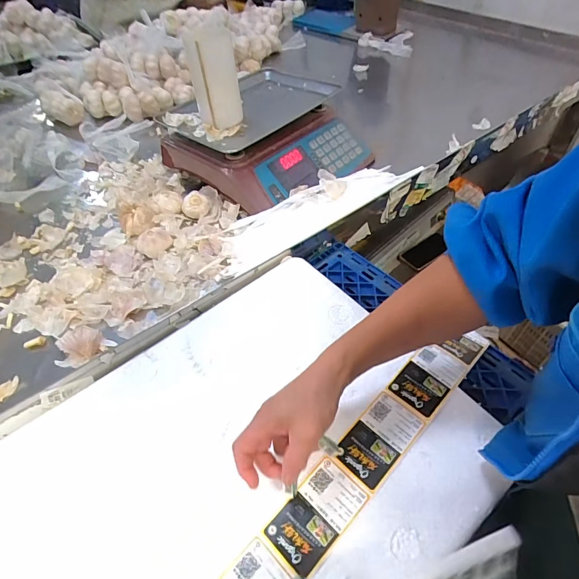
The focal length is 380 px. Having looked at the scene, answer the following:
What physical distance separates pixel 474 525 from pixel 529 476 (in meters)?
0.106

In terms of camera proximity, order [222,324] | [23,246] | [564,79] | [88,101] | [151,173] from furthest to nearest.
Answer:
[564,79]
[88,101]
[151,173]
[23,246]
[222,324]

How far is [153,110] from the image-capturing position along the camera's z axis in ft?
3.137

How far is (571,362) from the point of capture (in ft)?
0.909

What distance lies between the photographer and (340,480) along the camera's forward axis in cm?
39.9

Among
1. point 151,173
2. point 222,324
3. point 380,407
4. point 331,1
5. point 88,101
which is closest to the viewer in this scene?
point 380,407

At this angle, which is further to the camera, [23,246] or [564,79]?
[564,79]

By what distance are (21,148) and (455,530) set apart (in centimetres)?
107.0

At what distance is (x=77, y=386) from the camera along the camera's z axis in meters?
0.482

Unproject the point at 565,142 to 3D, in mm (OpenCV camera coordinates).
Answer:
(954, -507, 1330)

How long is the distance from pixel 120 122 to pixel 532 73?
115.0 centimetres

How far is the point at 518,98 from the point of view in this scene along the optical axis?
1.113 meters

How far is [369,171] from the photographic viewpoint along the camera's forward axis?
2.517 feet

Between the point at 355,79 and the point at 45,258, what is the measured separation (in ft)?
3.048

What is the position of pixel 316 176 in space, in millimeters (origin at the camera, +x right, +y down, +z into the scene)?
(50, -209, 707)

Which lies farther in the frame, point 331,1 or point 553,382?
point 331,1

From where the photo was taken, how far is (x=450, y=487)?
38.8 centimetres

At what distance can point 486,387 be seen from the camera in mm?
490

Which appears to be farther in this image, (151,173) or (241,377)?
(151,173)

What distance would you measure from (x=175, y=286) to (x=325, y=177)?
1.098 feet

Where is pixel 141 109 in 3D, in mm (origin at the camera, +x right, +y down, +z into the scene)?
(-363, -441, 941)

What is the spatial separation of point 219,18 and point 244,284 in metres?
0.918

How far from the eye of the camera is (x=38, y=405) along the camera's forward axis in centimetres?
46.4
